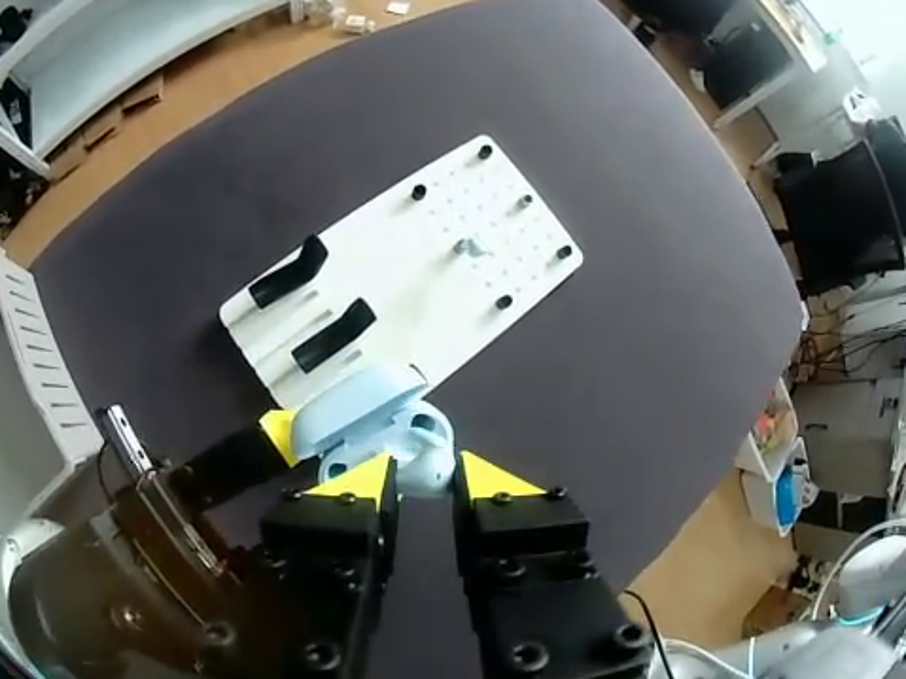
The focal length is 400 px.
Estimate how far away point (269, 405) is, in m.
0.300
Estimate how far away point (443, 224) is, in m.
0.344
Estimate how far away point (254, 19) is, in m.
1.128
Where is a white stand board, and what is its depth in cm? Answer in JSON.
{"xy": [434, 260], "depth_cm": 33.8}
